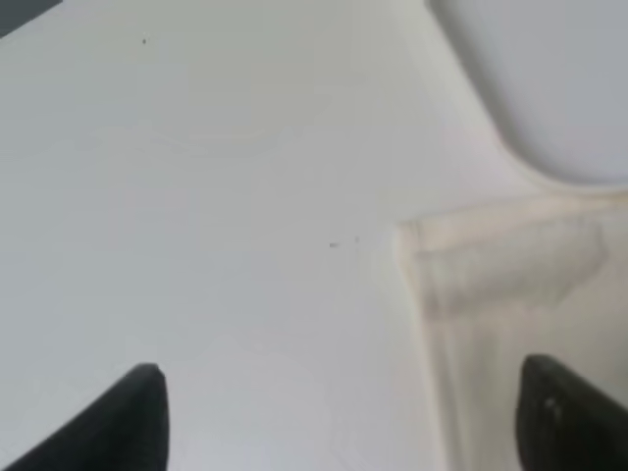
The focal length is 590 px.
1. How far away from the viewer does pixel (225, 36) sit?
Somewhere near 28 cm.
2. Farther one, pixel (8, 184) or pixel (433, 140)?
Pixel (8, 184), by depth.
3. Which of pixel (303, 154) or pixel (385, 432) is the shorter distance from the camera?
Pretty sure it's pixel (385, 432).
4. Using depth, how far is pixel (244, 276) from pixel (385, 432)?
Around 8 cm, point to point.
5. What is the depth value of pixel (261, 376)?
23 cm, roughly.
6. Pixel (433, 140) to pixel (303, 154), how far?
5 cm
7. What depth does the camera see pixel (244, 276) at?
It's about 24 cm away.
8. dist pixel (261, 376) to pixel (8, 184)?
My estimate is 16 cm.
